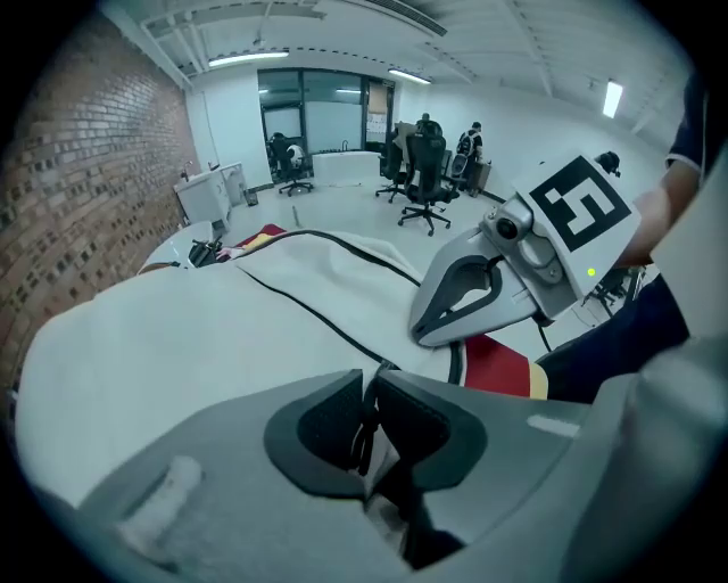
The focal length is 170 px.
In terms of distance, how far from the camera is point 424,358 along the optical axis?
148 mm

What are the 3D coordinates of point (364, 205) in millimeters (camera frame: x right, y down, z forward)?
(-56, -1224, 2488)

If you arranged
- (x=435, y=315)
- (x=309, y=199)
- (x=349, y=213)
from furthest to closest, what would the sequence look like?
1. (x=309, y=199)
2. (x=349, y=213)
3. (x=435, y=315)

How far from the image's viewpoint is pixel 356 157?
3166 millimetres

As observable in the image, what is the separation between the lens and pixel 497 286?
0.381ft

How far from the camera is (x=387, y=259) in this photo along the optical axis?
0.225 meters

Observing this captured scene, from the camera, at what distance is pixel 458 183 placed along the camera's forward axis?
5.174ft

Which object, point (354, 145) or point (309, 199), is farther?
point (354, 145)

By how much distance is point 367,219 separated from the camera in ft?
7.110

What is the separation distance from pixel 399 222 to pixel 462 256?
81.90 inches

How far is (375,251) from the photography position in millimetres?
257

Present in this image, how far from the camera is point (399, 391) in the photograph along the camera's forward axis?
0.078 meters

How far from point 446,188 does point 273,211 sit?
2476 millimetres

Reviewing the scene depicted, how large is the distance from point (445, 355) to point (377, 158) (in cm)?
431.7

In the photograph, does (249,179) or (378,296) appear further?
(249,179)

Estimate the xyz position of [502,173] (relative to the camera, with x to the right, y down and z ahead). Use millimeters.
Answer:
(3102, -2590, 2946)

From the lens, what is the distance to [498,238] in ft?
0.379

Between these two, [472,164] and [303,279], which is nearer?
[303,279]

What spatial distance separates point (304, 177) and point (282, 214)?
5.751ft

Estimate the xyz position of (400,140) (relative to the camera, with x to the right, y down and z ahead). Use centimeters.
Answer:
(41.7, -184.7, 178.7)

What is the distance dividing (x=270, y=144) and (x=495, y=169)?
4.780 metres

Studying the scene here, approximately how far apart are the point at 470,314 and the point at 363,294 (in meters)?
0.113

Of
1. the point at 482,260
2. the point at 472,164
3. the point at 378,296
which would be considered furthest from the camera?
the point at 472,164
